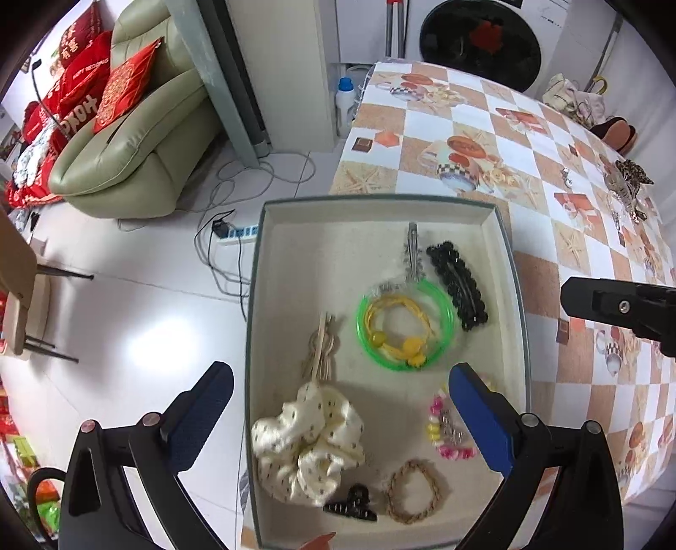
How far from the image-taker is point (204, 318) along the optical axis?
31.12 inches

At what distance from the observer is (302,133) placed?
34.82 inches

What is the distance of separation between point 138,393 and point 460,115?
1225 mm

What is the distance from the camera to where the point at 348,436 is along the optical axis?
142 millimetres

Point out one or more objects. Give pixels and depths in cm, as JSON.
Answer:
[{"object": "tray", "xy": [257, 296], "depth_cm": 19.0}]

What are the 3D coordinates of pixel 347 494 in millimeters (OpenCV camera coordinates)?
(5, 160, 157)

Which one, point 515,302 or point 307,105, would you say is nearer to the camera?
point 515,302

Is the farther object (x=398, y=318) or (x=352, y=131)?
(x=352, y=131)

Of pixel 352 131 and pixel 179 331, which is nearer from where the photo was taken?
pixel 352 131

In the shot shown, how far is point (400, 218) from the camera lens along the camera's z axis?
0.740 ft

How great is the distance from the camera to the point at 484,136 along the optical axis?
271 millimetres

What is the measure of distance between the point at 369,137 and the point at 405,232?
0.447 feet

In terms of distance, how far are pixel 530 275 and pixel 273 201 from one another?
25.2 centimetres

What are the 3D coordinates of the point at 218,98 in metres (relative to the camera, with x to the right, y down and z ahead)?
(-0.401, -0.623, 0.611)

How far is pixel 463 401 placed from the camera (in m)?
0.090

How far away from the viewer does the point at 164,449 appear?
2.10 inches

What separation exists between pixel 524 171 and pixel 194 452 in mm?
403

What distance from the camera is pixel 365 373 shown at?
0.619 ft
